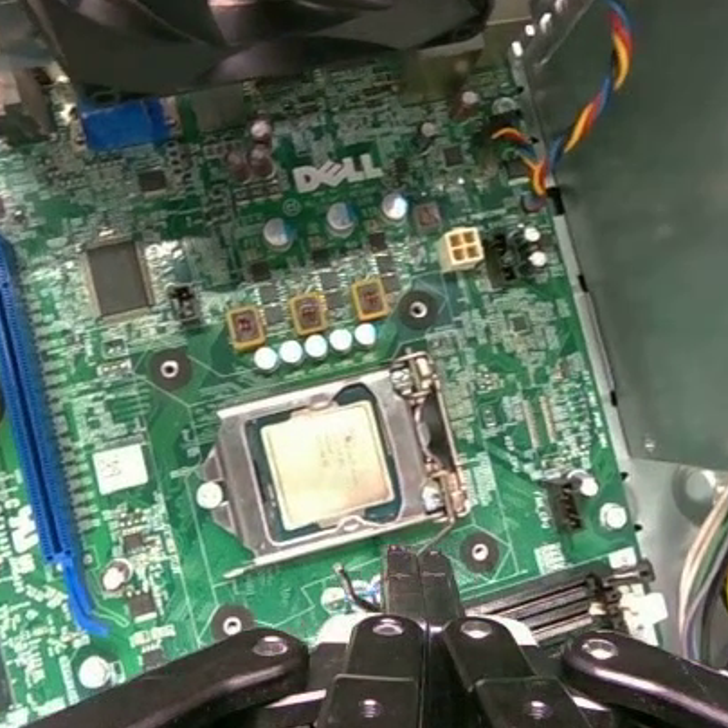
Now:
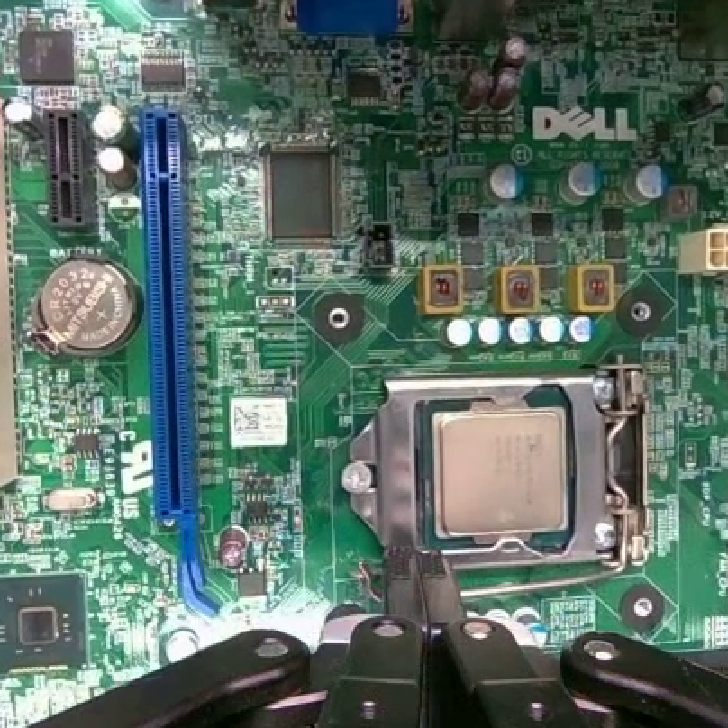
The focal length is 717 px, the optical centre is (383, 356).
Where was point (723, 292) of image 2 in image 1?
[483, 280]
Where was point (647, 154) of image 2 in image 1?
[394, 184]
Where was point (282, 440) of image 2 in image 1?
[143, 479]
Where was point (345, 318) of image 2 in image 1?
[174, 368]
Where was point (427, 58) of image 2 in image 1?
[199, 149]
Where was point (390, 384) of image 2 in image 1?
[221, 413]
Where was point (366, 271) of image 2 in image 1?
[184, 326]
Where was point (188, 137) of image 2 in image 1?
[16, 252]
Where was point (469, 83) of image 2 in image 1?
[228, 163]
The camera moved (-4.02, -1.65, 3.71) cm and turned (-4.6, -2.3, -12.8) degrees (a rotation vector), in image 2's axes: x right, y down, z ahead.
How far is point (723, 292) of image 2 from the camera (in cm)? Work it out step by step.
Match in image 1: (483, 280)
Lens distortion: small
Corrected for the turn = (483, 280) rotated by (4.6, 2.3, 12.8) degrees = (535, 249)
Disparity in x = 535 - 723 = -188 px
Pixels from centre = 535 - 383 = 152 px
Depth = (focal length * move right - pixels from centre * move ahead) / disparity = (717 * (-4.02) - 152 * 3.71) / (-188) = (-2882.34 - 563.92) / (-188) = -3446.26 / (-188) = 18.3 cm
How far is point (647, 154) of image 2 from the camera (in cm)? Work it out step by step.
Match in image 1: (394, 184)
Lens distortion: small
Corrected for the turn = (394, 184) rotated by (4.6, 2.3, 12.8) degrees = (469, 132)
Disparity in x = 469 - 647 = -178 px
Pixels from centre = 469 - 383 = 86 px
Depth = (focal length * move right - pixels from centre * move ahead) / disparity = (717 * (-4.02) - 86 * 3.71) / (-178) = (-2882.34 - 319.06) / (-178) = -3201.4 / (-178) = 18.0 cm
